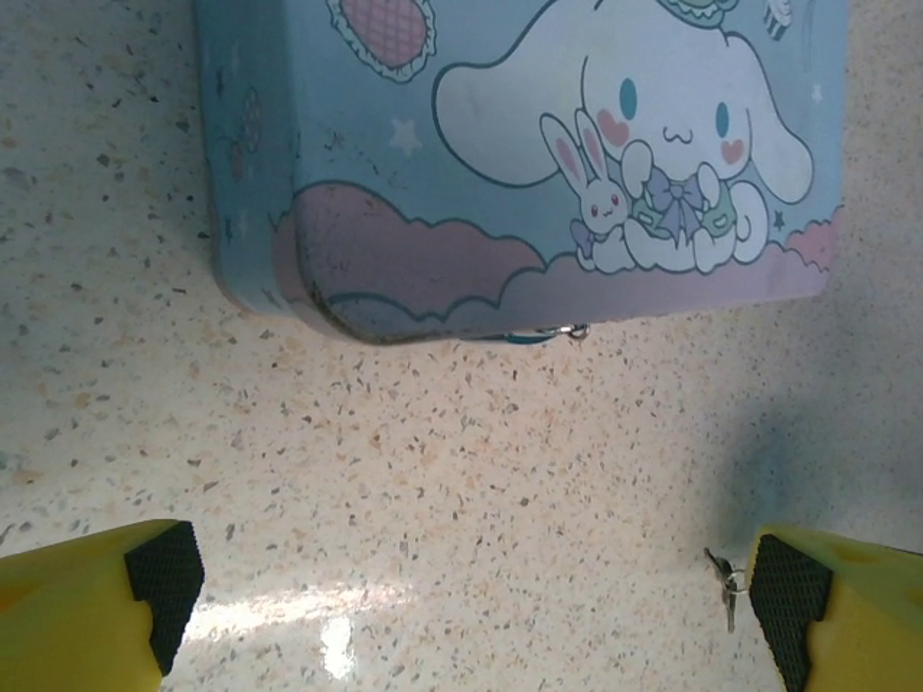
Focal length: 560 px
Prompt: In a top-bottom mirrored copy of this photo, which side shows the keys at pixel (x=726, y=586), right or left?
Response: right

Prompt: Stitching this image onto the right end of a panorama, would the keys at pixel (x=726, y=586) sit nearer the stitch line than the far edge?
Response: no

